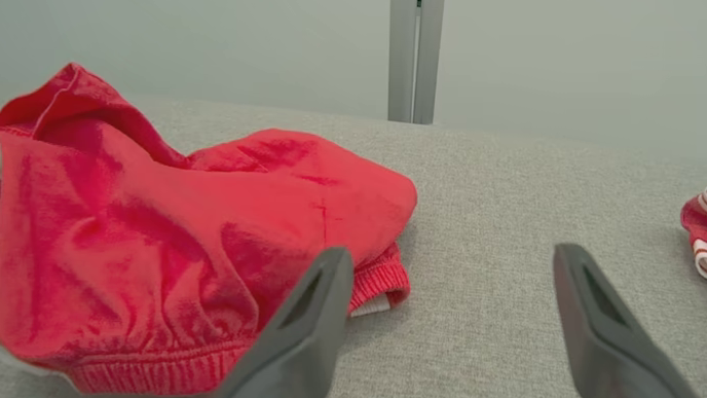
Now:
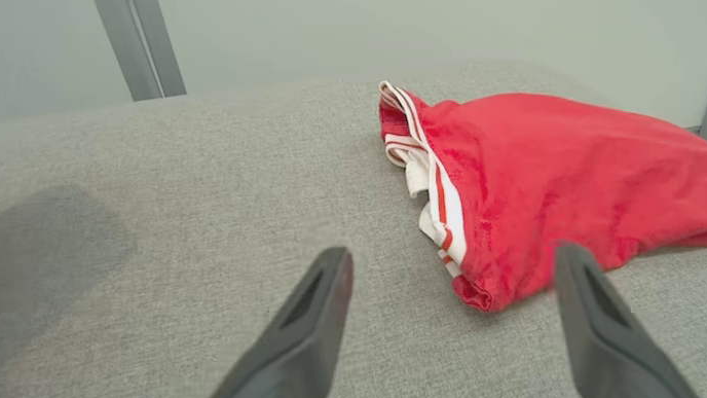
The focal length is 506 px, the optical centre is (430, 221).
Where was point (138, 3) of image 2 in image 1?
[423, 23]
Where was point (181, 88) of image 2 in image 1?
[428, 112]
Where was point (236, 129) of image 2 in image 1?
[526, 183]
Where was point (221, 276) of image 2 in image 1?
[528, 343]
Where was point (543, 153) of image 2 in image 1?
out of view
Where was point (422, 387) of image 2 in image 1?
out of view
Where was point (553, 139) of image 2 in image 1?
out of view
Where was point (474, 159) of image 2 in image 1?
out of view
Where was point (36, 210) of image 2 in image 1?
hidden
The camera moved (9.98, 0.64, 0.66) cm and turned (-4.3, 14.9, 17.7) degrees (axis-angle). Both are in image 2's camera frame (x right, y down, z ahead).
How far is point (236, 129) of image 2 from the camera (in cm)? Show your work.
In image 1: (526, 183)
Lens distortion: small
Without the rotation = (526, 183) rotated by (4.3, -14.9, -17.7) degrees = (374, 138)
Disparity in x = 374 - 236 = 138 px
Pixels from centre = 374 - 430 = -56 px
Depth = (focal length * move right - pixels from centre * move ahead) / disparity = (506 * 9.98 - (-56) * 0.66) / 138 = (5049.88 - (-36.96)) / 138 = 5086.84 / 138 = 36.9 cm
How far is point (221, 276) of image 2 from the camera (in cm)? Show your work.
In image 1: (528, 343)
Lens distortion: small
Without the rotation = (528, 343) rotated by (4.3, -14.9, -17.7) degrees = (422, 287)
Disparity in x = 422 - 221 = 201 px
Pixels from centre = 422 - 430 = -8 px
Depth = (focal length * move right - pixels from centre * move ahead) / disparity = (506 * 9.98 - (-8) * 0.66) / 201 = (5049.88 - (-5.28)) / 201 = 5055.16 / 201 = 25.2 cm
